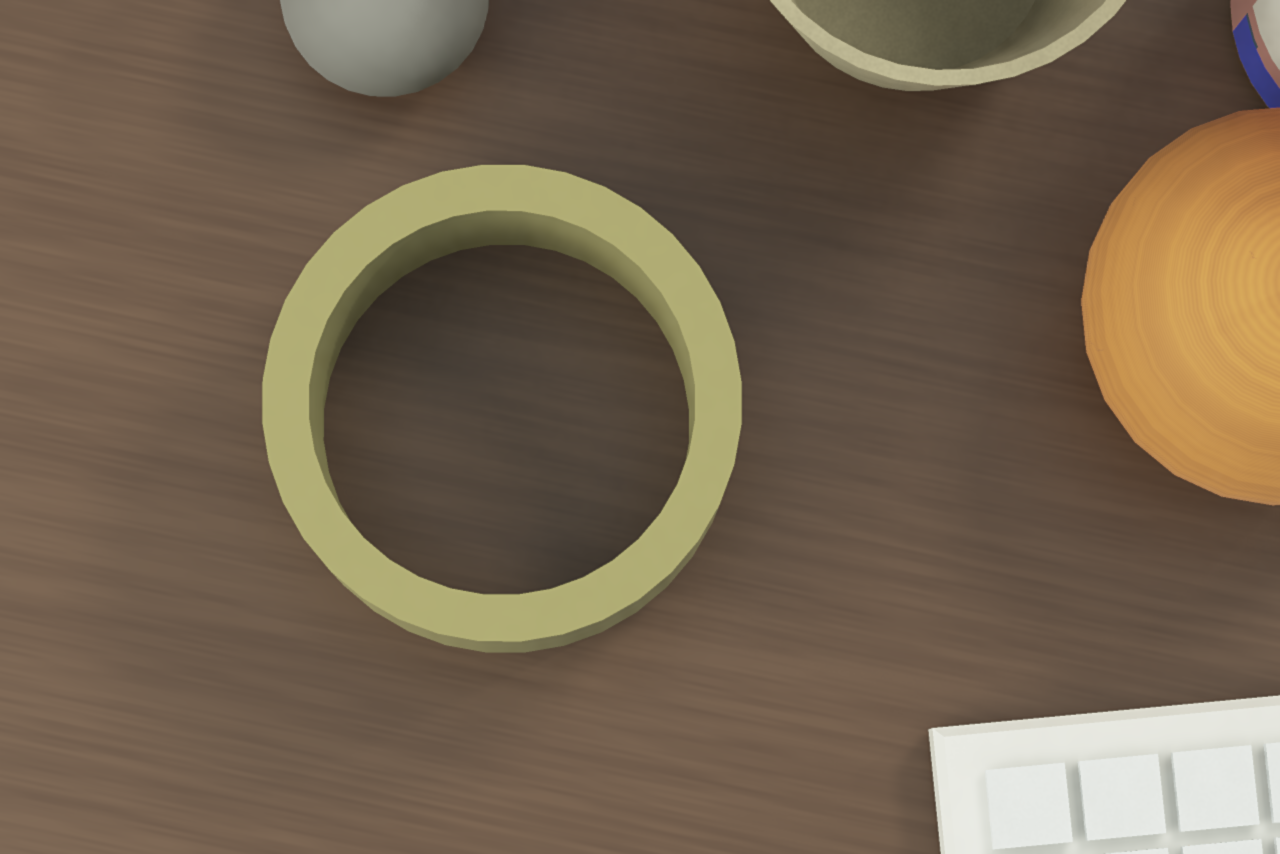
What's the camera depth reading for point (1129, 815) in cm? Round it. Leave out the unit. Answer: 86
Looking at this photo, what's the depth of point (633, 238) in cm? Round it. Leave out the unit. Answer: 84
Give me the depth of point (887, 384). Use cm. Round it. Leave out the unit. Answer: 89
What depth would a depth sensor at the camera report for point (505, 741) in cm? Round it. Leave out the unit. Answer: 88
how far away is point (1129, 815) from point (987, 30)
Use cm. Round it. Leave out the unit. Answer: 17
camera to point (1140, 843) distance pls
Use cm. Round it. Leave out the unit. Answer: 87
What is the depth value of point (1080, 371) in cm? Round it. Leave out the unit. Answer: 89
